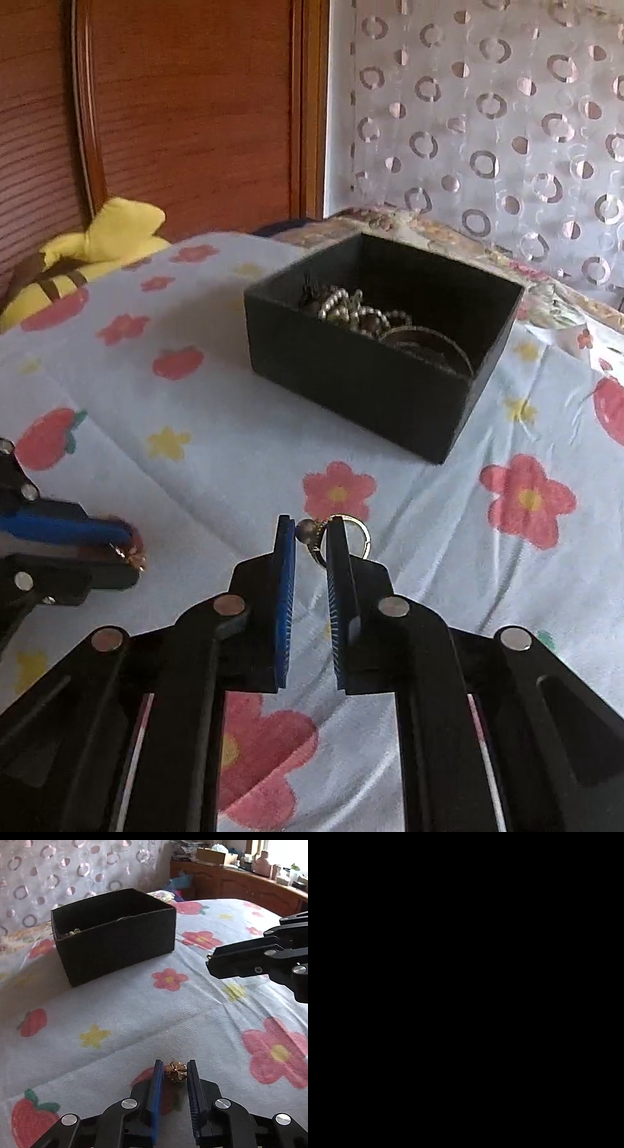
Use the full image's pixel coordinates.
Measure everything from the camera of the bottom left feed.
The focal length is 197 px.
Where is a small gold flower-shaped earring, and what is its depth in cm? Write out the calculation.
Pixel: (175, 1071)
Edges: (175, 1061), (175, 1082)
Size in pixels = 1082 − 1061 = 21 px
True size ≈ 1.4 cm
Distance from the camera = focal length × true size ÷ size in pixels = 197 × 1.4 ÷ 21 = 13.1 cm
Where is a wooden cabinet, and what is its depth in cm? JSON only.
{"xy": [256, 883], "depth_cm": 112.4}
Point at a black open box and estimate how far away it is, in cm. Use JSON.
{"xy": [112, 934], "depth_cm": 16.8}
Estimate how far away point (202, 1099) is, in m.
0.081
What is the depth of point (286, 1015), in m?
0.167
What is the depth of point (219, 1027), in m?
0.156
